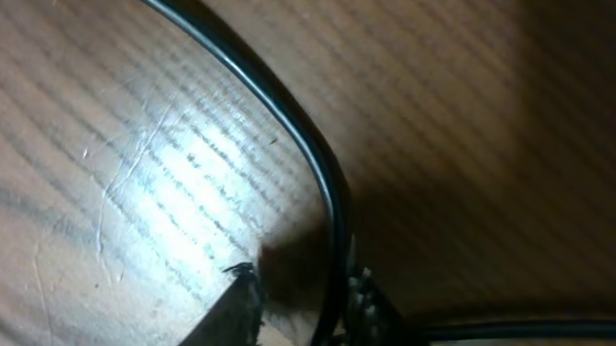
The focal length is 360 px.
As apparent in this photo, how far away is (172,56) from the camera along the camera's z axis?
0.291 feet

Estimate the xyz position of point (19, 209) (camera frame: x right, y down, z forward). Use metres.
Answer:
(-0.088, 0.011, 0.105)

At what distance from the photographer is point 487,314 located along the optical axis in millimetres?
95

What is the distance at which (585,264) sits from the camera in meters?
0.089

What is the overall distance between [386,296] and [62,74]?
0.106 metres

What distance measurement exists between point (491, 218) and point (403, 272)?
2.6cm

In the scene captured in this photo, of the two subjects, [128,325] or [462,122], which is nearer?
[462,122]

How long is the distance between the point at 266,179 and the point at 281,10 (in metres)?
0.041

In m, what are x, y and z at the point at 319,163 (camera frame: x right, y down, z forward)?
(0.003, -0.002, 0.089)

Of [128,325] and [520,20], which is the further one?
[128,325]

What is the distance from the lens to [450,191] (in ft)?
0.291

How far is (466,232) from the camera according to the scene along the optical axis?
0.091 meters

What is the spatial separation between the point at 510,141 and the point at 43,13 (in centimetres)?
12.1

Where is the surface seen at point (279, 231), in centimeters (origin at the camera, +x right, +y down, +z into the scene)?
(-0.8, 1.6, 9.7)

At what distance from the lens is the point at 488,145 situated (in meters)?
0.085

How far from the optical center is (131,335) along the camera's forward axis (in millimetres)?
111

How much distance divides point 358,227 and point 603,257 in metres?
0.059

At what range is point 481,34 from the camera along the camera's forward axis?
8.0 centimetres

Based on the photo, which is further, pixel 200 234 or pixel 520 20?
pixel 200 234

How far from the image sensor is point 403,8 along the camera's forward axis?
0.080m

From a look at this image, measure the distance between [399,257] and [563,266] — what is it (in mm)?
40
